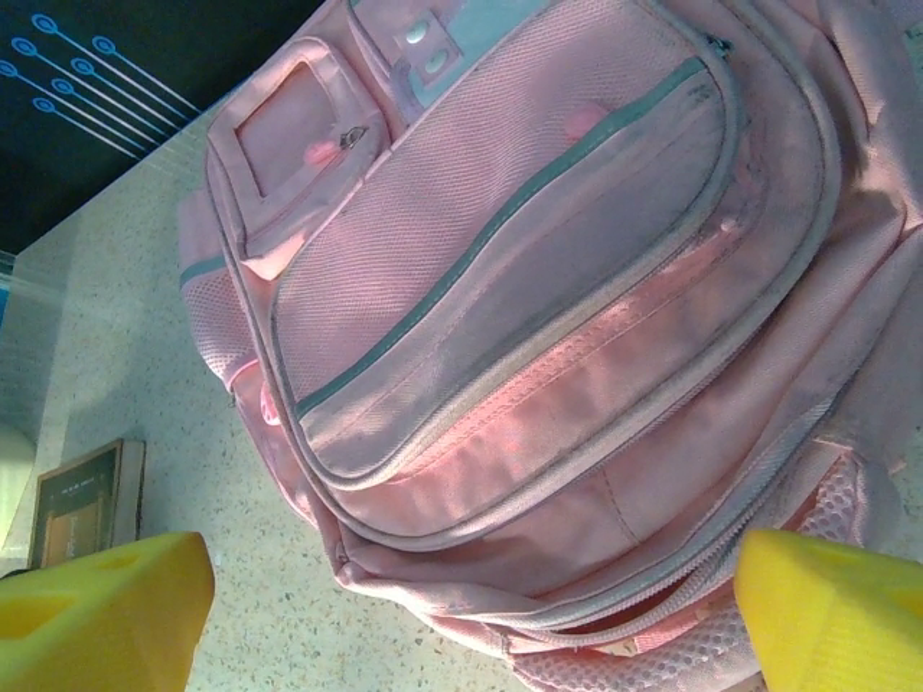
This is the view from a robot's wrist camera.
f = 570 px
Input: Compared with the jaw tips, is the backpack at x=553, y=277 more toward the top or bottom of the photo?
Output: top
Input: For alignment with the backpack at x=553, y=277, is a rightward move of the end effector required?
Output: yes
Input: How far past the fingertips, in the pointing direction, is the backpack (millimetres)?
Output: 102 millimeters
